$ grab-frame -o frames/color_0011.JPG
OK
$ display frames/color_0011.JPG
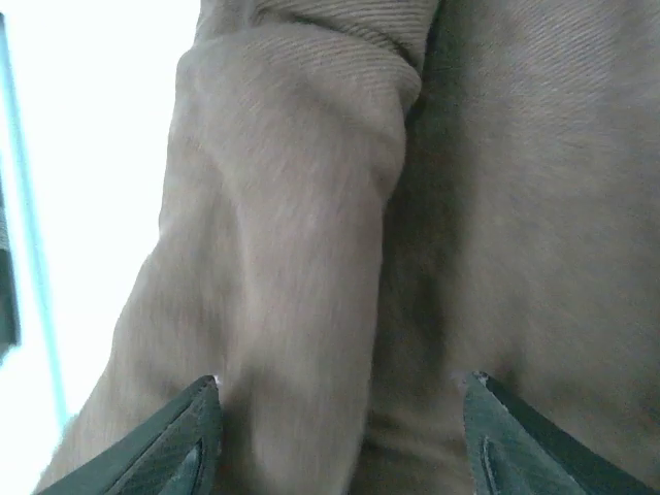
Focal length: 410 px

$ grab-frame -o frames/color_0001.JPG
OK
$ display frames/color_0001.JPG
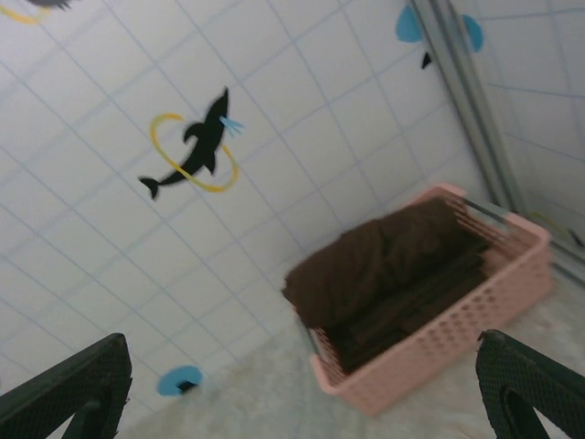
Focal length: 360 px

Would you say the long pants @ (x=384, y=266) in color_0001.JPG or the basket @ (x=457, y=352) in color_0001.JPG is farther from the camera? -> Looking at the long pants @ (x=384, y=266) in color_0001.JPG and the basket @ (x=457, y=352) in color_0001.JPG, the one further back is the long pants.
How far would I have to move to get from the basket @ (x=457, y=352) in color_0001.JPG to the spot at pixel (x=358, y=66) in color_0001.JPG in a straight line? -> The direct distance between the basket @ (x=457, y=352) in color_0001.JPG and the spot at pixel (x=358, y=66) in color_0001.JPG works out to 0.373 m.
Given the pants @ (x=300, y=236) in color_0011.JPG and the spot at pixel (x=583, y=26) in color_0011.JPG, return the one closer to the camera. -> Out of the pants @ (x=300, y=236) in color_0011.JPG and the spot at pixel (x=583, y=26) in color_0011.JPG, closest to the camera is the pants @ (x=300, y=236) in color_0011.JPG.
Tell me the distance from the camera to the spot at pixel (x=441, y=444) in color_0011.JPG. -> The range from the camera to the spot at pixel (x=441, y=444) in color_0011.JPG is 0.121 m.
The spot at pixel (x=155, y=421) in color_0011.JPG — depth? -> The distance between the lens and the spot at pixel (x=155, y=421) in color_0011.JPG is 0.070 m.
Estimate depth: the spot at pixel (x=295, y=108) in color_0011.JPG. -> The spot at pixel (x=295, y=108) in color_0011.JPG is at a depth of 0.106 m.
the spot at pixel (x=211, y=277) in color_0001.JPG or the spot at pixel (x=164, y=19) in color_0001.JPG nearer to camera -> Out of the spot at pixel (x=211, y=277) in color_0001.JPG and the spot at pixel (x=164, y=19) in color_0001.JPG, closest to the camera is the spot at pixel (x=164, y=19) in color_0001.JPG.
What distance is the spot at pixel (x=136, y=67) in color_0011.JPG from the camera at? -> The depth at the spot at pixel (x=136, y=67) in color_0011.JPG is 0.256 m.
